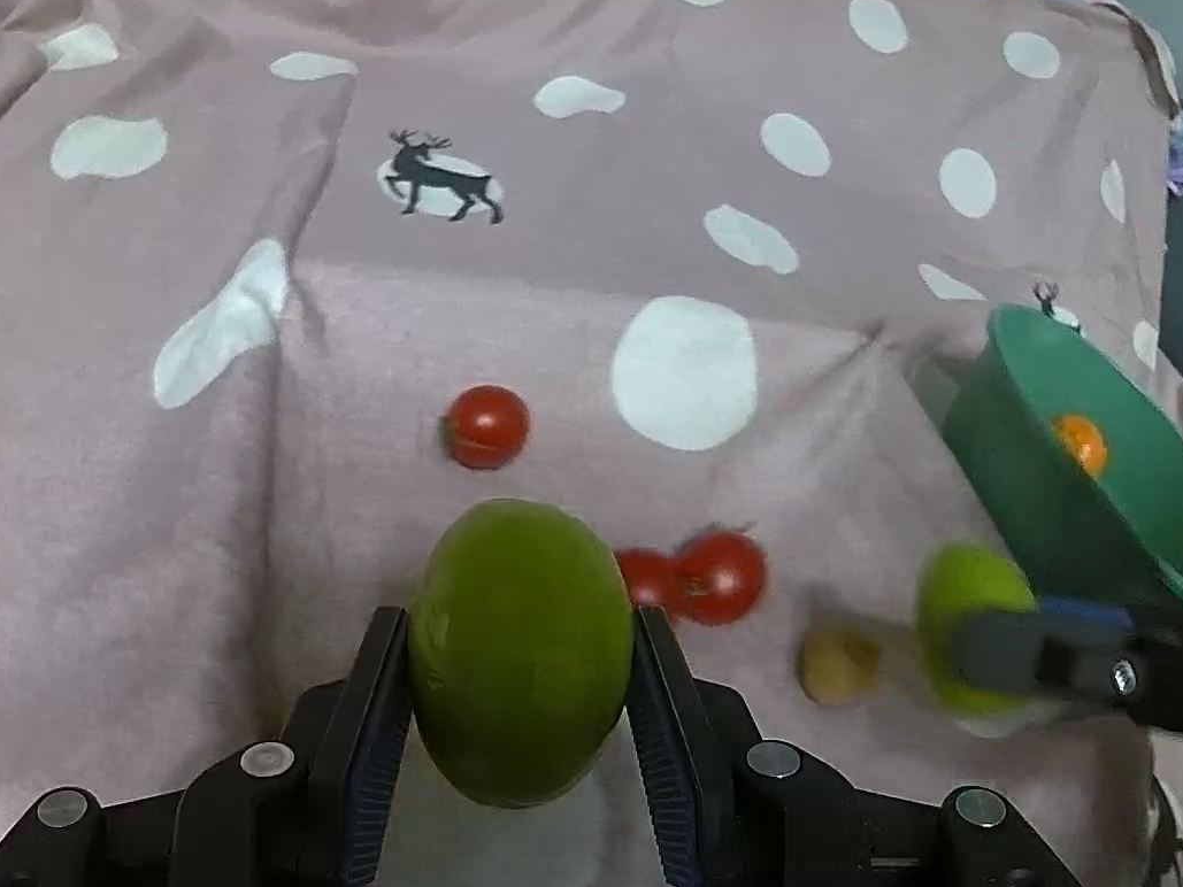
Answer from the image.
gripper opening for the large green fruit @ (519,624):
3.3 cm
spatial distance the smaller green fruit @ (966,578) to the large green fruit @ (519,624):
11.0 cm
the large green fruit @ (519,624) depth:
9.7 cm
